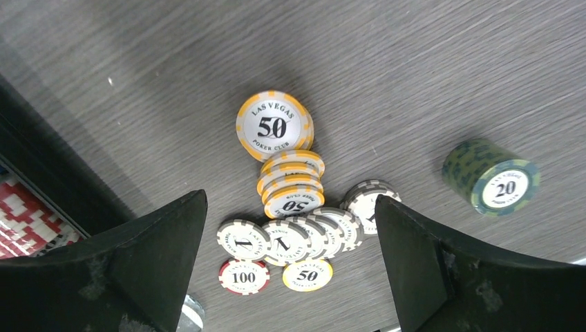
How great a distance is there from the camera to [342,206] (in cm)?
21.0

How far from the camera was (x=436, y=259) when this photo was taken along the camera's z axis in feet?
0.282

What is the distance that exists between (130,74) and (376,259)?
0.702 feet

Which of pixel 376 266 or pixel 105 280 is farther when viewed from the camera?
pixel 376 266

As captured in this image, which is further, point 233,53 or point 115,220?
point 115,220

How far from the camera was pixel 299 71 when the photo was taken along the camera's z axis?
16.9cm

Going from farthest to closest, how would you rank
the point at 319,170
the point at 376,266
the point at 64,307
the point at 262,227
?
the point at 376,266, the point at 262,227, the point at 319,170, the point at 64,307

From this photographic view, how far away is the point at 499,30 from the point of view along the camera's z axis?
0.165 meters

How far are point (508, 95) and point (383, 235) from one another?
12.7 centimetres

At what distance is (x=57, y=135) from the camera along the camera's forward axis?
17.6 centimetres

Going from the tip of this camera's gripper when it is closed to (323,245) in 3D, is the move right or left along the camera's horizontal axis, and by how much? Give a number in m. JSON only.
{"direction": "right", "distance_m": 0.023}

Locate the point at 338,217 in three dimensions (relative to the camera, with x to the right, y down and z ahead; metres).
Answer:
(0.029, 0.034, 0.199)

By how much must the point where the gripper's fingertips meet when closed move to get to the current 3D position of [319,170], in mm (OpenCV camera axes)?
(19, -15, 37)

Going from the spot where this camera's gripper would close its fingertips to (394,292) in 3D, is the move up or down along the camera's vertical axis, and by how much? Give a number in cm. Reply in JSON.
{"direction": "down", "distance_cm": 3.5}

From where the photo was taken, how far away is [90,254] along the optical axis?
0.072m

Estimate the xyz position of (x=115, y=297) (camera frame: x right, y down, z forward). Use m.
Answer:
(-0.046, 0.034, 0.077)

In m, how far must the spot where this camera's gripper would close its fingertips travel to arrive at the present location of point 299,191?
0.035

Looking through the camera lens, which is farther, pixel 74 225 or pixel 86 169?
pixel 86 169

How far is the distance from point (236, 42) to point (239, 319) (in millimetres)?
226

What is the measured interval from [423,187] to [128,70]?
200 millimetres

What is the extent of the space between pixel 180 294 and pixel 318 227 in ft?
0.338

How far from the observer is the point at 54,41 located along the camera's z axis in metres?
0.154

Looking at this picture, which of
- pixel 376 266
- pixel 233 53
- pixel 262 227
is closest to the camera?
pixel 233 53

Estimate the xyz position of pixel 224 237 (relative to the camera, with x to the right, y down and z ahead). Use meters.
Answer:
(-0.050, 0.050, 0.213)

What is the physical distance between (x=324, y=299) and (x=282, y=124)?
0.549 ft

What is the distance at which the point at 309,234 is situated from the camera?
8.08 inches

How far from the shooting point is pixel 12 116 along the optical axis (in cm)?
16.3
